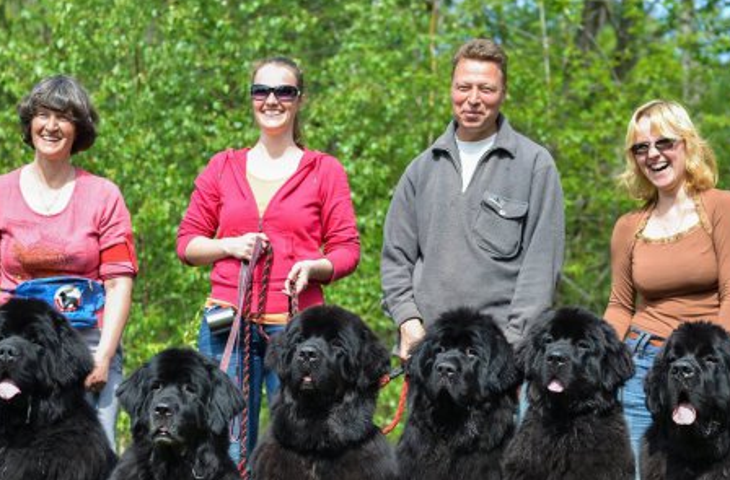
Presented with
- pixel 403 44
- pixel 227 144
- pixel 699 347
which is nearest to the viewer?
pixel 699 347

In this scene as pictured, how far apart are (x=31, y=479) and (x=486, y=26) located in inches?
397

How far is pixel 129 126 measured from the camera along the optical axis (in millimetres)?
10603

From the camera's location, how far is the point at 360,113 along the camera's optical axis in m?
12.1

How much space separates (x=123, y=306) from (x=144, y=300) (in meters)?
5.12

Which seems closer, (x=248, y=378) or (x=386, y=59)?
(x=248, y=378)

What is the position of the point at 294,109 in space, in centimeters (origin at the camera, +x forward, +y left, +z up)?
(546, 31, 56)

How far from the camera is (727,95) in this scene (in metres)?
15.0

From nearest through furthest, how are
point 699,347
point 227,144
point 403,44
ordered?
point 699,347 < point 227,144 < point 403,44

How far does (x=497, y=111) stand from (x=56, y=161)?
1914 mm

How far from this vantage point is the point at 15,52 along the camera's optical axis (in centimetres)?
1107

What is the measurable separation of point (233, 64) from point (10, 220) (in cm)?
673

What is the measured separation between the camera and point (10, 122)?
11.0 meters

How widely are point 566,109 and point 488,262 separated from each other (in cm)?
752

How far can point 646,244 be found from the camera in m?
5.34

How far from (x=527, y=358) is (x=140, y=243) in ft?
20.0

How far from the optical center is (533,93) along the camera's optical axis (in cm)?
1220

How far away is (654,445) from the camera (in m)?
4.89

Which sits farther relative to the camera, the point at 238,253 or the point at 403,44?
the point at 403,44

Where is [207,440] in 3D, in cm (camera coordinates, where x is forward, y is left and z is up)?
(467, 59, -75)

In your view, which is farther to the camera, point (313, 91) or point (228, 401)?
point (313, 91)

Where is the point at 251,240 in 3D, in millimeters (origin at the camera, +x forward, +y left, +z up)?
(5182, 469, 0)

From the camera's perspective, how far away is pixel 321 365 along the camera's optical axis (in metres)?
4.76
